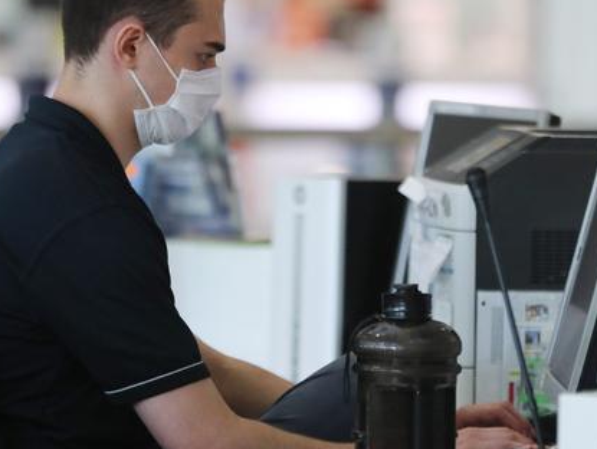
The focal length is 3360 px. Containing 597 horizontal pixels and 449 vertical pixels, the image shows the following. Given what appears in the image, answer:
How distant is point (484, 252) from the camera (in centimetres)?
508

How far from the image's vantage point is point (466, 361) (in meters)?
5.06

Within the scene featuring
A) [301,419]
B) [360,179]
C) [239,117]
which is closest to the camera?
[301,419]

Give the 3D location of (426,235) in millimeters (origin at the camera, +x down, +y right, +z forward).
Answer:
(18, 208, 5459)

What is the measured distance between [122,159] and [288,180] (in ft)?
10.6

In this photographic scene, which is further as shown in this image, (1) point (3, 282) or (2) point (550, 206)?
(2) point (550, 206)

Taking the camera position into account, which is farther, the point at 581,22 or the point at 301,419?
the point at 581,22

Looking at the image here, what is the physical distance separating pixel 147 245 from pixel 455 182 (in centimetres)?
123

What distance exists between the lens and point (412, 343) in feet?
13.1

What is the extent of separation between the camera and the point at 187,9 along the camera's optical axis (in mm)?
4653

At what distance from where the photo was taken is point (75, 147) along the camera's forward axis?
14.2 ft

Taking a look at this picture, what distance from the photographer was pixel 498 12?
52.5 ft

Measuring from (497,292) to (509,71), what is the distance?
11.0 meters

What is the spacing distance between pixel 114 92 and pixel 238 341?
4.32 meters

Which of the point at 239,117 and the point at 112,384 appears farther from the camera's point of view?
the point at 239,117

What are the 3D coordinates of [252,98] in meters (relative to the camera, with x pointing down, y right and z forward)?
(-0.58, -0.21, 15.51)

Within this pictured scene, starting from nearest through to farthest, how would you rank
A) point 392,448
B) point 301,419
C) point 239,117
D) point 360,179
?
1. point 392,448
2. point 301,419
3. point 360,179
4. point 239,117

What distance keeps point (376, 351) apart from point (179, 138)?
0.96 metres

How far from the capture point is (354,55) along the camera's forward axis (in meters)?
15.7

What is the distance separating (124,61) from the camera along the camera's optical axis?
460 centimetres

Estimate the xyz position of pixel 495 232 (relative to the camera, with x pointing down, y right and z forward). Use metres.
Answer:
(0.01, 0.30, 5.11)

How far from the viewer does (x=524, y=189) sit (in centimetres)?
512

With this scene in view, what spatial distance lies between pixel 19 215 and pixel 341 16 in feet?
37.7
